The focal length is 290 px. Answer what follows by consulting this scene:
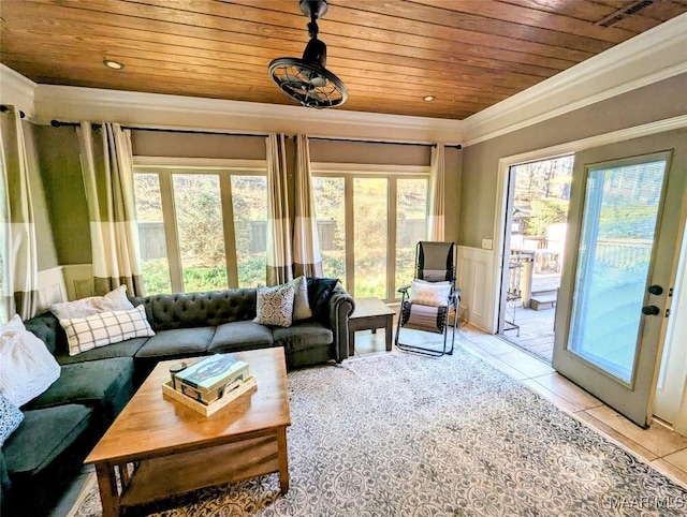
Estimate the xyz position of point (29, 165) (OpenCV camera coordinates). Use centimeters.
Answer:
(-278, -82, 260)

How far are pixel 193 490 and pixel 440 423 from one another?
5.20 ft

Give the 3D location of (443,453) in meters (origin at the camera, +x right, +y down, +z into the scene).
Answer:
(0.63, 1.23, 1.85)

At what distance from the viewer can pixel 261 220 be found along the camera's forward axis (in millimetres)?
3482

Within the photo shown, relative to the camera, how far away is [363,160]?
367 cm

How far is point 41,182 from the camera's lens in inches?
108

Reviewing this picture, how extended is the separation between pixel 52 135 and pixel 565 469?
481cm

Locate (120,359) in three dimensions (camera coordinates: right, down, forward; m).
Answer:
(-1.71, 0.78, 2.25)

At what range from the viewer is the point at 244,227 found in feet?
11.3

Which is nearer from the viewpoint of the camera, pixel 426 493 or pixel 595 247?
pixel 426 493

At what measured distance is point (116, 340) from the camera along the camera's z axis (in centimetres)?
251

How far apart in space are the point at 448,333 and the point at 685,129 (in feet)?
8.93

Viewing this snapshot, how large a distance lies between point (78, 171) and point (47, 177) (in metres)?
0.26

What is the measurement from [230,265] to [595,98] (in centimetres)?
376

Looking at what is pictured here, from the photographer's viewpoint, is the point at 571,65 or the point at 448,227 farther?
the point at 448,227

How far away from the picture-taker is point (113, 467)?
4.38ft

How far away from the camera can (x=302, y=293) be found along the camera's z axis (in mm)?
3053

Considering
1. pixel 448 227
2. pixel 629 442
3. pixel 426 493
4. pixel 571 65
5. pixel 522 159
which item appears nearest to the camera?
pixel 426 493

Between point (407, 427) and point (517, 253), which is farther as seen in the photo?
point (517, 253)

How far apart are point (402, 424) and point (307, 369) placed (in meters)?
1.09

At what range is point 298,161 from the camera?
332 cm

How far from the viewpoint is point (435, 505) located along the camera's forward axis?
1.52 metres

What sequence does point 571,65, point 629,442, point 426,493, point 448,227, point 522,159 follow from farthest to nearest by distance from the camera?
point 448,227 > point 522,159 > point 571,65 > point 629,442 > point 426,493
